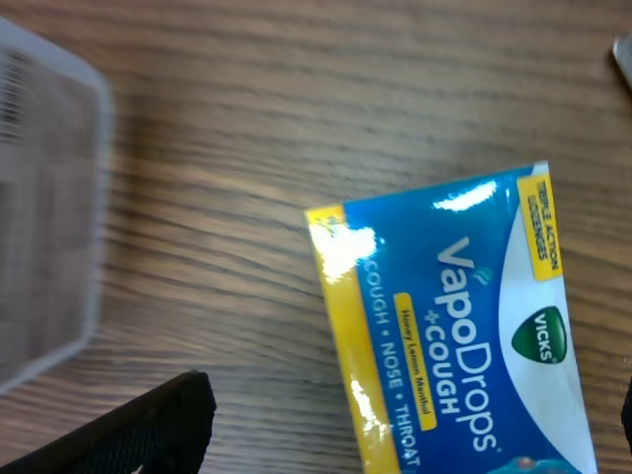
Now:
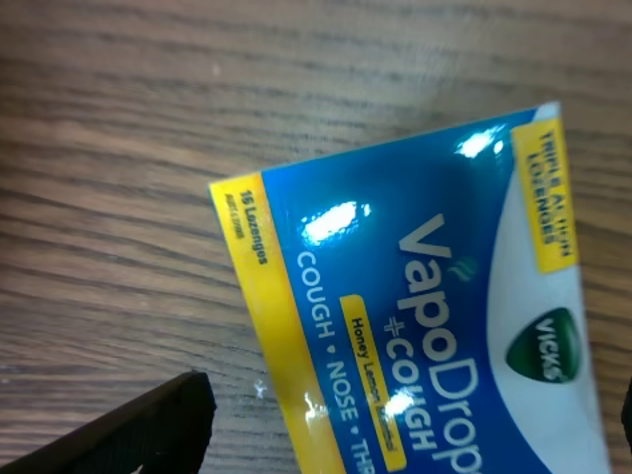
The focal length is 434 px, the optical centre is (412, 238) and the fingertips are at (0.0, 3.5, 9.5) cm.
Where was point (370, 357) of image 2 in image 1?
[413, 339]
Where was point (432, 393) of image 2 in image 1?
[458, 368]
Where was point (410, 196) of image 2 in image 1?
[445, 224]
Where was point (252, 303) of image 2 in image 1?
[330, 297]
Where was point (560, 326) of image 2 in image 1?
[551, 319]
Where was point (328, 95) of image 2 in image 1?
[382, 151]
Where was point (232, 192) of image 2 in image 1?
[321, 217]
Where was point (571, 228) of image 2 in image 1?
[558, 250]
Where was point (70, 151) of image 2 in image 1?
[190, 186]
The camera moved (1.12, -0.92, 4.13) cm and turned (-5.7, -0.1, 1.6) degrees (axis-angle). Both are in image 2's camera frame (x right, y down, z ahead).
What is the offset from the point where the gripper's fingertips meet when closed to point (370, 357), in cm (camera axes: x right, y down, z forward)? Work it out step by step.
Same point in image 1: (413, 339)
Lens distortion: small
Without the rotation = (413, 339) rotated by (5.7, 0.1, -1.6) degrees = (416, 294)
Disparity in y = 294 − 357 = -63 px
Pixels from centre = 294 − 238 = 56 px
Depth = (focal length × move down − pixels from centre × move ahead) / disparity = (434 × (-0.92) − 56 × 4.13) / (-63) = (-399.28 − 231.28) / (-63) = -630.56 / (-63) = 10.0 cm
Right of the camera = (x − centre x) × depth / focal length = (370 − 412) × 10.0 / 434 = -1.0 cm
Down from the camera = (y − centre y) × depth / focal length = (357 − 238) × 10.0 / 434 = 2.7 cm
From the fingertips = (right, down, depth) − fingertips = (-1.0, 2.7, 10.0) − (0.0, 3.5, 9.5) = (-1.0, -0.8, 0.5) cm
Between the fingers? maybe
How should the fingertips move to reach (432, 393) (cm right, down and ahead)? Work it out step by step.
Same point in image 1: (458, 368)
Lens distortion: small
Without the rotation = (458, 368) rotated by (5.7, 0.1, -1.6) degrees = (461, 321)
Disparity in y = 321 − 393 = -72 px
Pixels from centre = 321 − 238 = 83 px
Depth = (focal length × move down − pixels from centre × move ahead) / disparity = (434 × (-0.92) − 83 × 4.13) / (-72) = (-399.28 − 342.79) / (-72) = -742.07 / (-72) = 10.3 cm
Right of the camera = (x − centre x) × depth / focal length = (432 − 412) × 10.3 / 434 = 0.5 cm
Down from the camera = (y − centre y) × depth / focal length = (393 − 238) × 10.3 / 434 = 3.7 cm
From the fingertips = (right, down, depth) − fingertips = (0.5, 3.7, 10.3) − (0.0, 3.5, 9.5) = (0.5, 0.2, 0.8) cm
Between the fingers? maybe
